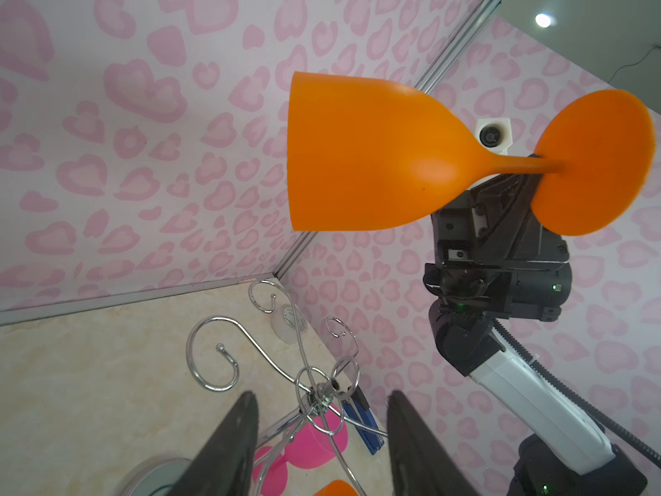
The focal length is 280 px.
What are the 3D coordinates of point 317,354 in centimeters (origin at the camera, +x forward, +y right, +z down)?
(81.9, -4.1, 29.5)

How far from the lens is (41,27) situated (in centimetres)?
25.6

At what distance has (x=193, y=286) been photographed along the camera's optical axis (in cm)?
68.9

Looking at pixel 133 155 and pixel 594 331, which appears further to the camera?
pixel 594 331

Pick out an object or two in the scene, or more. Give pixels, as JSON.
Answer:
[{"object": "wine glass", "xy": [363, 154]}]

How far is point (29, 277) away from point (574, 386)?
1.096 metres

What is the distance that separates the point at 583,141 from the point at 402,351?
0.771 meters

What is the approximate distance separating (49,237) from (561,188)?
1.925ft

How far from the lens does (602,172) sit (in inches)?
5.90

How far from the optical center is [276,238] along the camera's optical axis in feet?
2.777

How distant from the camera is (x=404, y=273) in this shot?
33.11 inches

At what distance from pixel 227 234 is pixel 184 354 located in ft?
0.859

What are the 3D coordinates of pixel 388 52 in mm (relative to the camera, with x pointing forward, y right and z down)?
(626, 129, -408)

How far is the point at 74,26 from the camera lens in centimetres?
27.2

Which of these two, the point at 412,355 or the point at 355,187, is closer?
the point at 355,187

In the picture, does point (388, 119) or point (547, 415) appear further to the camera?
point (547, 415)

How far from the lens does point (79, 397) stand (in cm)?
38.7

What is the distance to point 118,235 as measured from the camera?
0.464m
